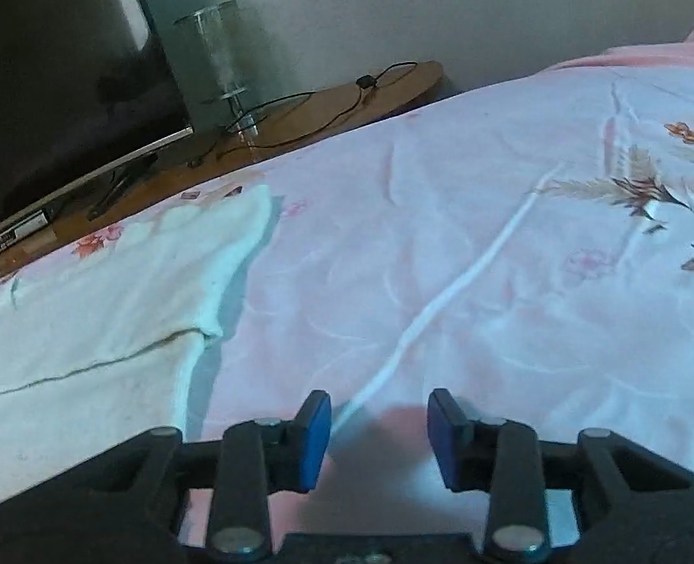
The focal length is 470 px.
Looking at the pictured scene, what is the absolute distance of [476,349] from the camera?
0.173 metres

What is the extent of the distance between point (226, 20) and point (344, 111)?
0.308 metres

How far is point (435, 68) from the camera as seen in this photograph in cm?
83.0

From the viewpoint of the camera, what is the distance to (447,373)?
0.169 meters

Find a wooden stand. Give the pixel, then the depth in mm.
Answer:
(290, 125), 751 mm

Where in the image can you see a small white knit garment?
[66,317]

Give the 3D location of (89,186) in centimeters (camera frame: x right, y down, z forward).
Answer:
(-47.3, -17.5, 78.1)

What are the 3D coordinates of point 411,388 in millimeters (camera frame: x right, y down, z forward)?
(23, 38, 168)

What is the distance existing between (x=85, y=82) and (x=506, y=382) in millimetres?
817

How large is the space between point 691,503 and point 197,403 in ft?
0.559

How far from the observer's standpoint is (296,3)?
861 mm

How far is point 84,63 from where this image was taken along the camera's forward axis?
66.4 cm

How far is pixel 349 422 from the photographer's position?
16.5cm

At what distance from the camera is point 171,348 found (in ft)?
0.670

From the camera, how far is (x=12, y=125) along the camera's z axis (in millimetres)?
693

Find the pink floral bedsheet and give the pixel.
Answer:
[520,253]

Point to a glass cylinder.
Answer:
[213,48]

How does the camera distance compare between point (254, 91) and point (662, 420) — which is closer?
point (662, 420)

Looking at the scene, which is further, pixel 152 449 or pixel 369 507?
pixel 369 507

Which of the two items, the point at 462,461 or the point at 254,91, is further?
the point at 254,91

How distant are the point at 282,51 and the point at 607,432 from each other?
988 millimetres
